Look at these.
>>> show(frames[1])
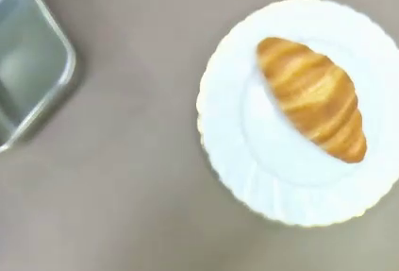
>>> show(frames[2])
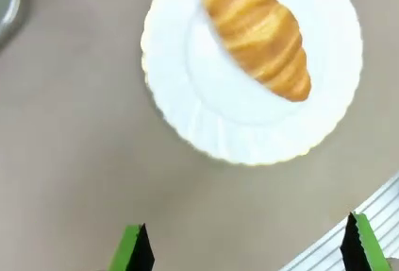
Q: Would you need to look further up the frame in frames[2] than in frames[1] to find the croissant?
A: Yes.
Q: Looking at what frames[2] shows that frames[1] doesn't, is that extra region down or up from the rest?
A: Down.
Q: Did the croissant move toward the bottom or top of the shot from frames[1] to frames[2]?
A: Top.
